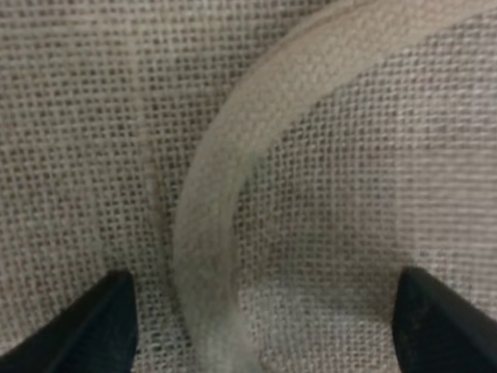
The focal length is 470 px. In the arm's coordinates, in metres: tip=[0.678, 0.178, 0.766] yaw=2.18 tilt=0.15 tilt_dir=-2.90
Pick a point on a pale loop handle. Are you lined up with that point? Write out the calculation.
Pale loop handle: pixel (345, 39)
Where the gripper would land: (264, 296)
Offset right in the image: about 0.018 m
Offset up in the image: about 0.066 m
Image right, in the arm's axes = (cos(yaw), sin(yaw)) = (cos(2.18), sin(2.18)) = (-0.572, 0.820)
Image up, in the arm's axes = (-sin(yaw), cos(yaw)) = (-0.820, -0.572)
Move = offset right * image right + offset up * image up = 0.018 * (-0.572, 0.820) + 0.066 * (-0.820, -0.572) = (-0.064, -0.023) m
Target = tip + move = (0.678, 0.178) + (-0.064, -0.023) = (0.614, 0.155) m
Length of the move = sqrt((-0.064)^2 + (-0.023)^2) = 0.068 m
Lined up (within 0.02 m)? 0.068 >= 0.02, so no
